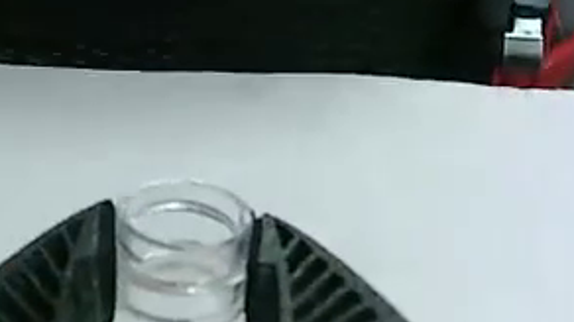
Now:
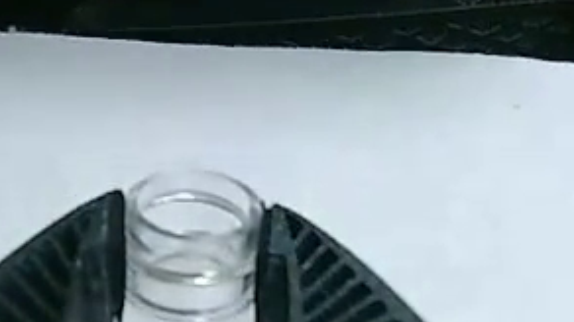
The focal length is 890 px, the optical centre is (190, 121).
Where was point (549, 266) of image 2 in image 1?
[400, 248]
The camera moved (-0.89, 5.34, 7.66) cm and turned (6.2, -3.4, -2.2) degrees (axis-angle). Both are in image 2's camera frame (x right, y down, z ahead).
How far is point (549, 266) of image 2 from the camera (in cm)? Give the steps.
In image 1: (400, 248)
Lens distortion: small
With the camera's turn undone = (400, 248) rotated by (-6.2, 3.4, 2.2) degrees = (455, 361)
Parallax in y = 361 − 266 = 95 px
Pixels from centre = 361 − 121 = 240 px
Depth = (focal length × move down − pixels from centre × move ahead) ÷ parallax = (890 × 5.34 − 240 × 7.66) ÷ 95 = (4752.6 − 1838.4) ÷ 95 = 2914.2 ÷ 95 = 30.7 cm
